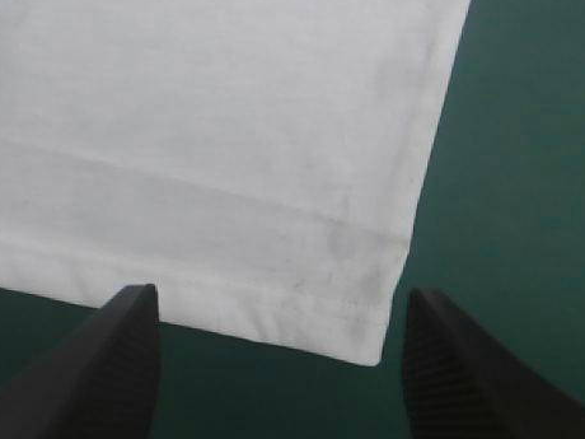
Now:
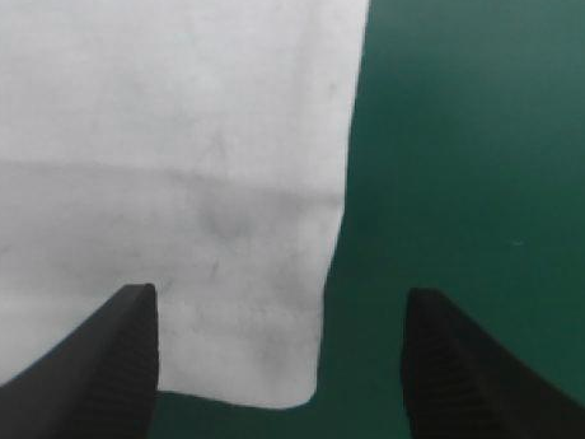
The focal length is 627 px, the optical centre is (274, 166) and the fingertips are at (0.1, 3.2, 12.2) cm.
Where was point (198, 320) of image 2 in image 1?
[317, 305]
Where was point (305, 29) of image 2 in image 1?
[400, 148]
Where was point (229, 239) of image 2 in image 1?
[341, 259]
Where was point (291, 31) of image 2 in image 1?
[393, 148]
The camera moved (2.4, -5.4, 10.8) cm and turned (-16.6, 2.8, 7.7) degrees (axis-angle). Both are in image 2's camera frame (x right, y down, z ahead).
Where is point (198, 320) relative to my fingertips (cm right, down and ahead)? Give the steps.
In image 1: (317, 305)
Lens distortion: small
Corrected for the turn = (317, 305) rotated by (16.6, -2.8, -7.7) degrees = (291, 117)
Shift in y = 117 - 320 = -203 px
Pixels from centre = 117 - 166 = -49 px
Depth = (focal length × move down - pixels from centre × move ahead) / shift = (627 × (-5.4) - (-49) × 10.8) / (-203) = (-3385.8 - (-529.2)) / (-203) = -2856.6 / (-203) = 14.1 cm
Right of the camera = (x - centre x) × depth / focal length = (198 - 274) × 14.1 / 627 = -1.7 cm
Down from the camera = (y - centre y) × depth / focal length = (320 - 166) × 14.1 / 627 = 3.5 cm
Offset = (right, down, depth) - fingertips = (-1.7, 3.5, 14.1) - (0.1, 3.2, 12.2) = (-1.8, 0.3, 1.9) cm
Would the fingertips close on that exact spot? no
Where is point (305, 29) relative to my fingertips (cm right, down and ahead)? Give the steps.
In image 1: (400, 148)
Lens distortion: small
Corrected for the turn = (400, 148) rotated by (16.6, -2.8, -7.7) degrees = (358, -55)
Shift in y = -55 - 29 = -84 px
Pixels from centre = -55 - 166 = -221 px
Depth = (focal length × move down - pixels from centre × move ahead) / shift = (627 × (-5.4) - (-221) × 10.8) / (-84) = (-3385.8 - (-2386.8)) / (-84) = -999 / (-84) = 11.9 cm
Right of the camera = (x - centre x) × depth / focal length = (305 - 274) × 11.9 / 627 = 0.6 cm
Down from the camera = (y - centre y) × depth / focal length = (29 - 166) × 11.9 / 627 = -2.6 cm
Offset = (right, down, depth) - fingertips = (0.6, -2.6, 11.9) - (0.1, 3.2, 12.2) = (0.5, -5.8, -0.3) cm
Would the fingertips close on that exact spot? no
